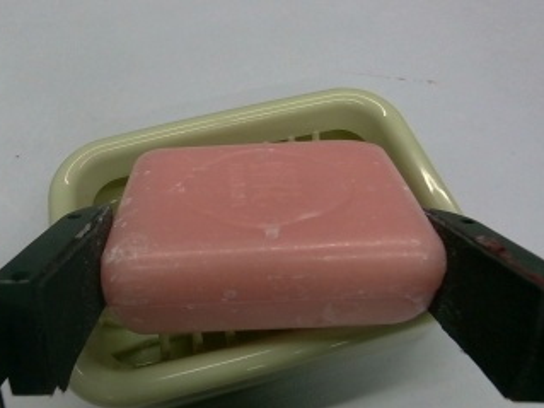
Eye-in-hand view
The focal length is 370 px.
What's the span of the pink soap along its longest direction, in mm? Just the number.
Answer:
68
